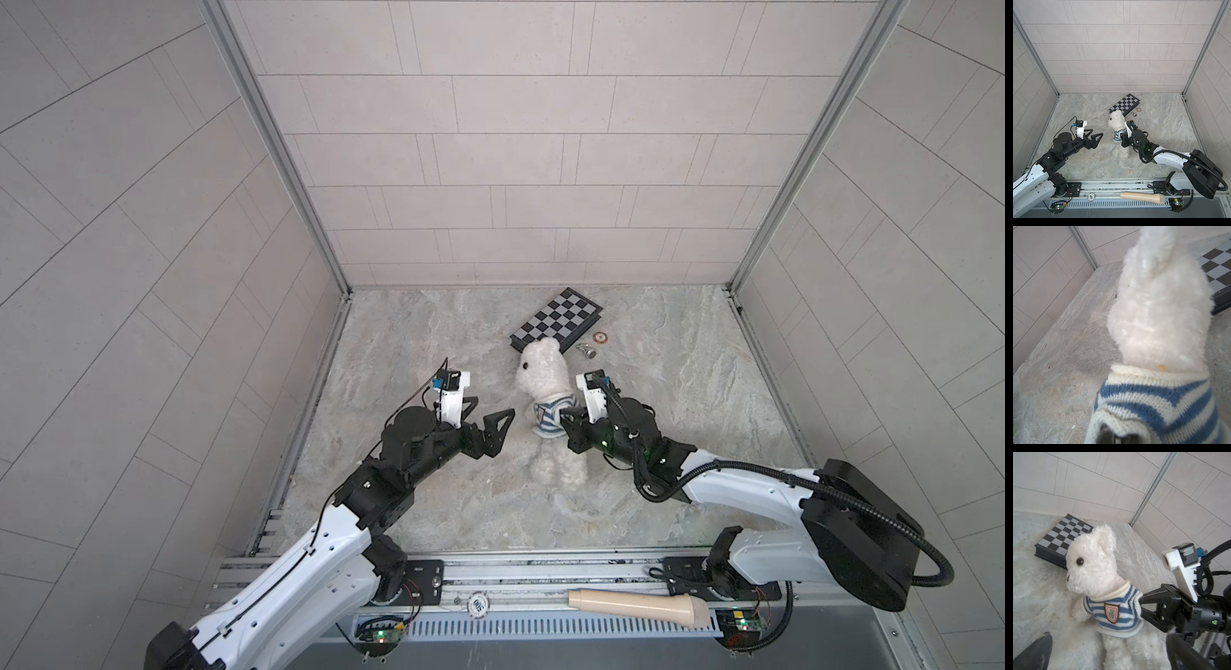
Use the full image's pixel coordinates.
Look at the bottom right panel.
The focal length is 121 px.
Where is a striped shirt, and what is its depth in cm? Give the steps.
Location: (1115, 612)
Edge pixels: (1109, 594), (1125, 638)
Size in the image = √((1125 − 1109)² + (638 − 594)²) = 47 px
True size ≈ 8.5 cm
Distance = focal length × true size ÷ size in the image = 121 × 8.5 ÷ 47 = 21.9 cm
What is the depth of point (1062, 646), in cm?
26.2
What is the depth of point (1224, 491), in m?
0.54
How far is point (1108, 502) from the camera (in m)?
0.69
